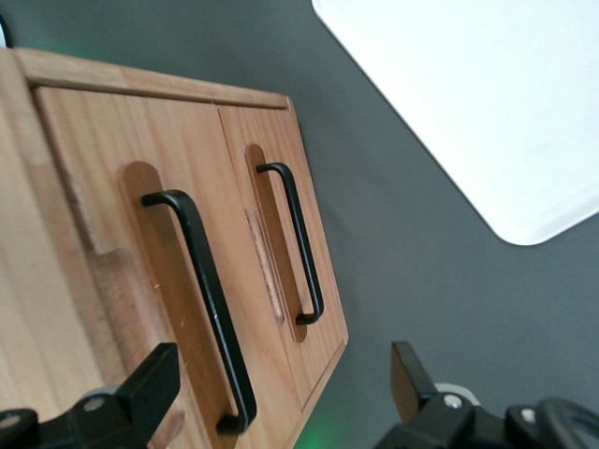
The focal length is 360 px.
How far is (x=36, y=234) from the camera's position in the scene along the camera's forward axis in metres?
0.173

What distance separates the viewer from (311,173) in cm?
47.4

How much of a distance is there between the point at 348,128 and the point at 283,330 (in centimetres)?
24.7

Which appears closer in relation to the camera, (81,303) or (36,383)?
(81,303)

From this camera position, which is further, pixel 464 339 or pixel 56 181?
pixel 464 339

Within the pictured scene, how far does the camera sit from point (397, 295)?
467 millimetres

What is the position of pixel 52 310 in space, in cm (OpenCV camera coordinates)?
(-12.9, 4.4, 18.3)

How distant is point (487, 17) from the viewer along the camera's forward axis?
35.0 centimetres

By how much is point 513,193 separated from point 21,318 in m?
0.426

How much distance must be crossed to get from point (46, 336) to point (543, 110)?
0.440m

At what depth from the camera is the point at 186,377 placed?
0.230 metres

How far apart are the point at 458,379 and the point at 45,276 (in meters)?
0.467

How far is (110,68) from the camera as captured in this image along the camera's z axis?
217mm

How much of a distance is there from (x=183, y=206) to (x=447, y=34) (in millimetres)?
326

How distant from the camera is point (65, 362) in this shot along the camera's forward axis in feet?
0.622

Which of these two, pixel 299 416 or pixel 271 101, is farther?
pixel 271 101

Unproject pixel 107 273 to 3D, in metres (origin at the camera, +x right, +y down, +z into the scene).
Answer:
(-0.109, 0.027, 0.198)

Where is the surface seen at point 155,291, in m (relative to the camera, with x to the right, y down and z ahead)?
(-0.091, 0.041, 0.220)

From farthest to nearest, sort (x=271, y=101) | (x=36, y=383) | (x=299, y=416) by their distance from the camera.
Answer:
(x=271, y=101) > (x=299, y=416) > (x=36, y=383)

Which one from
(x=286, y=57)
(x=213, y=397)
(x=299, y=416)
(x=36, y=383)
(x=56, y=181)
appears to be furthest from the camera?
(x=286, y=57)

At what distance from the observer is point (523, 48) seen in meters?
0.345

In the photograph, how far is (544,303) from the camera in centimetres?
39.8

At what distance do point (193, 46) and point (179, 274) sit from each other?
0.387 metres
